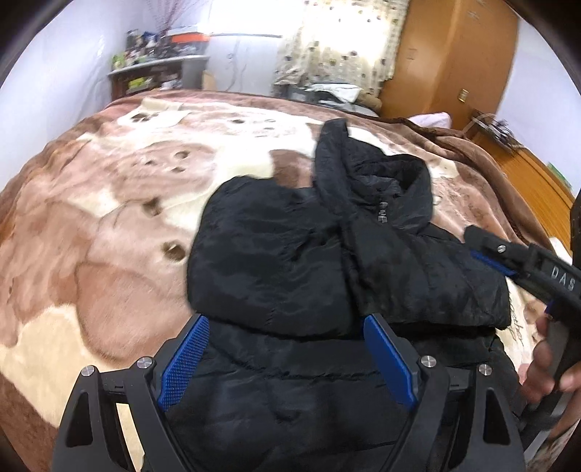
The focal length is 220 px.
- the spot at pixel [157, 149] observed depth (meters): 0.422
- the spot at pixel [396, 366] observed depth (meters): 0.074
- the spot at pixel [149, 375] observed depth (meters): 0.063
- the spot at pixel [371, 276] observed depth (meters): 0.203
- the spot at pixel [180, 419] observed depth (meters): 0.123
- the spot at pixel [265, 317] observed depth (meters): 0.196
